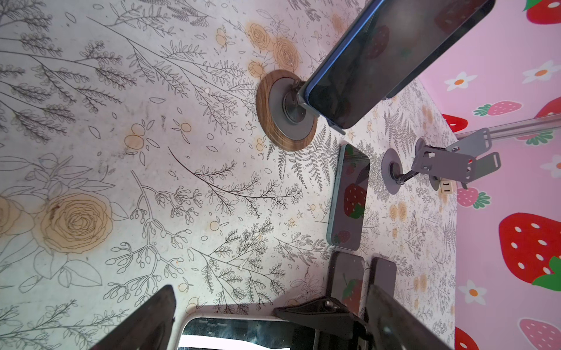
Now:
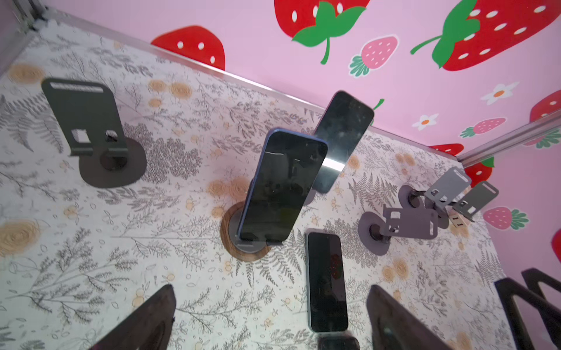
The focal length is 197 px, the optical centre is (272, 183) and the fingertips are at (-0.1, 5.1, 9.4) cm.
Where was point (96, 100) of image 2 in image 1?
out of view
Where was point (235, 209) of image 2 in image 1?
[280, 76]
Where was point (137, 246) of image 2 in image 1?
[136, 58]
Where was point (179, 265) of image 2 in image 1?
[199, 116]
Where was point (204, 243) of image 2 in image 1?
[235, 103]
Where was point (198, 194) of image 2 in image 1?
[234, 30]
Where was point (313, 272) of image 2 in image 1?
[342, 186]
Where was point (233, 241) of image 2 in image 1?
[273, 115]
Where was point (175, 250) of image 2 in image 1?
[196, 92]
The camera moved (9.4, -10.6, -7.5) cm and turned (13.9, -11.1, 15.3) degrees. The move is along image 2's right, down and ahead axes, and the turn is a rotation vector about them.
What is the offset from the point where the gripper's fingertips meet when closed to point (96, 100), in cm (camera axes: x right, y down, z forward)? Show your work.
In image 1: out of view, so can't triangulate
Depth ~ 21.9 cm
Right of the camera ~ -19.6 cm
Down from the camera ~ -8.7 cm
Offset = (right, down, depth) - fingertips = (-19.6, -8.7, 21.9) - (-0.1, 5.1, 9.4) = (-19.5, -13.8, 12.5) cm
Between the fingers? no
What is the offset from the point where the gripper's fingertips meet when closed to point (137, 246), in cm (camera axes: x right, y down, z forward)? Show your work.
In image 1: (136, 58)
Lens distortion: small, but non-square pixels can throw off triangulation
Depth ~ 27.2 cm
Right of the camera ~ -18.7 cm
Down from the camera ~ 8.1 cm
Offset = (right, down, depth) - fingertips = (-18.7, 8.1, 27.2) - (-0.1, 5.1, 9.4) = (-18.6, 3.0, 17.8) cm
Between the fingers? no
